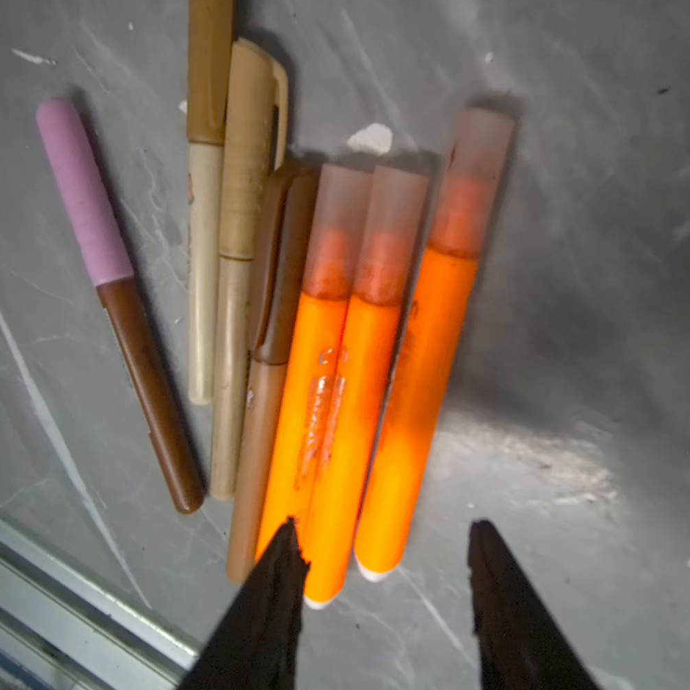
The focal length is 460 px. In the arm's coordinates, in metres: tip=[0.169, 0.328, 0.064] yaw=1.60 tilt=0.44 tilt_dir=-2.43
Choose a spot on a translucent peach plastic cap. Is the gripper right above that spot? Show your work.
Translucent peach plastic cap: at (345, 186)
Going straight down, the gripper lands at: (416, 451)
Offset right in the picture ≈ -0.020 m
Offset up in the picture ≈ 0.070 m
Picture right, in the arm's axes = (cos(yaw), sin(yaw)) = (cos(1.60), sin(1.60)) = (-0.029, 1.000)
Picture up, in the arm's axes = (-sin(yaw), cos(yaw)) = (-1.000, -0.029)
Move = offset right * picture right + offset up * picture up = -0.020 * (-0.029, 1.000) + 0.070 * (-1.000, -0.029) = (-0.069, -0.022) m
Target = tip + move = (0.169, 0.328) + (-0.069, -0.022) = (0.100, 0.306) m
Distance to move = sqrt((-0.069)^2 + (-0.022)^2) = 0.072 m
Lined up (within 0.02 m)? 0.072 >= 0.02, so no
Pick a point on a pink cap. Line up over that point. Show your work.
Pink cap: at (68, 148)
Going straight down, the gripper lands at: (416, 451)
Offset right in the picture ≈ -0.116 m
Offset up in the picture ≈ 0.083 m
Picture right, in the arm's axes = (cos(yaw), sin(yaw)) = (cos(1.60), sin(1.60)) = (-0.029, 1.000)
Picture up, in the arm's axes = (-sin(yaw), cos(yaw)) = (-1.000, -0.029)
Move = offset right * picture right + offset up * picture up = -0.116 * (-0.029, 1.000) + 0.083 * (-1.000, -0.029) = (-0.080, -0.118) m
Target = tip + move = (0.169, 0.328) + (-0.080, -0.118) = (0.089, 0.210) m
Distance to move = sqrt((-0.080)^2 + (-0.118)^2) = 0.143 m
Lined up to begin with (within 0.02 m)? 0.143 >= 0.02, so no
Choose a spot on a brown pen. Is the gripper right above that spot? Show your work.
Brown pen: at (293, 183)
Going straight down, the gripper lands at: (416, 451)
Offset right in the picture ≈ -0.035 m
Offset up in the picture ≈ 0.071 m
Picture right, in the arm's axes = (cos(yaw), sin(yaw)) = (cos(1.60), sin(1.60)) = (-0.029, 1.000)
Picture up, in the arm's axes = (-sin(yaw), cos(yaw)) = (-1.000, -0.029)
Move = offset right * picture right + offset up * picture up = -0.035 * (-0.029, 1.000) + 0.071 * (-1.000, -0.029) = (-0.070, -0.037) m
Target = tip + move = (0.169, 0.328) + (-0.070, -0.037) = (0.099, 0.291) m
Distance to move = sqrt((-0.070)^2 + (-0.037)^2) = 0.079 m
Lined up (within 0.02 m)? 0.079 >= 0.02, so no
